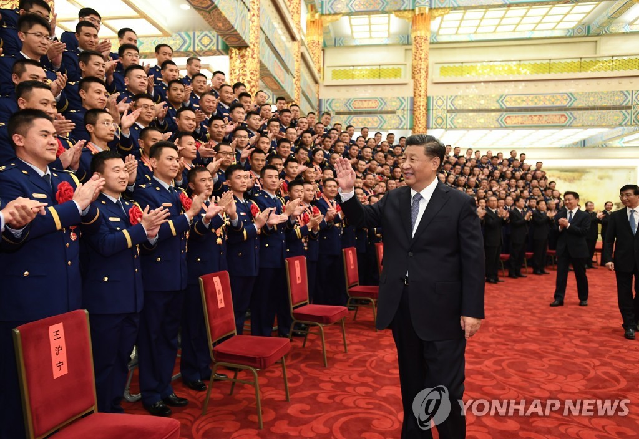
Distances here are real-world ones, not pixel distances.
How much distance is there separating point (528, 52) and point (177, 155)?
55.7ft

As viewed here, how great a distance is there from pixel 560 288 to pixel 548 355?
93.4 inches

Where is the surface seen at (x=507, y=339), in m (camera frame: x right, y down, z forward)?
(1.84, 1.18, 4.25)

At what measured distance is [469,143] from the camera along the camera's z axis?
16062mm

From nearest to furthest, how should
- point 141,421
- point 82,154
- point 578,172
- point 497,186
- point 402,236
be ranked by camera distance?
1. point 141,421
2. point 402,236
3. point 82,154
4. point 497,186
5. point 578,172

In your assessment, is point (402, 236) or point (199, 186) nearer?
point (402, 236)

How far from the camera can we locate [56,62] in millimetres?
3406

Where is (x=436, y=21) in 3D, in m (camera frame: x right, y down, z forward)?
(4.18, -7.08, 15.55)

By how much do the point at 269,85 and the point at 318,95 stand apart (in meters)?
4.60

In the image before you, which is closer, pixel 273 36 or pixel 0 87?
pixel 0 87

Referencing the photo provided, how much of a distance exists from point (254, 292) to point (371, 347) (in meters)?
1.15

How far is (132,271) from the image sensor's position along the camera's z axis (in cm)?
223

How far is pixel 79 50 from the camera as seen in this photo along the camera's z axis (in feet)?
12.8

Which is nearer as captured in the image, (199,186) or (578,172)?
(199,186)

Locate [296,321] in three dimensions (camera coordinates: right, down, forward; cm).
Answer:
(-18, 82, 348)

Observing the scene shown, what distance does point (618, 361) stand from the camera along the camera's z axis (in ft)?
12.0

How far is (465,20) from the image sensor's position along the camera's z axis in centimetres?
1503

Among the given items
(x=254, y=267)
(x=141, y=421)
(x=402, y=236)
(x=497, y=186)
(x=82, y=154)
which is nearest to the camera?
(x=141, y=421)

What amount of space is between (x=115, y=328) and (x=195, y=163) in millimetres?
1825

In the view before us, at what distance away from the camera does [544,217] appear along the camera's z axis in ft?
28.7

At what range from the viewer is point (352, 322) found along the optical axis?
4742 mm

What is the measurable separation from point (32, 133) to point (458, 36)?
671 inches

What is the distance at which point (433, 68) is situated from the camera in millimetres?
16297
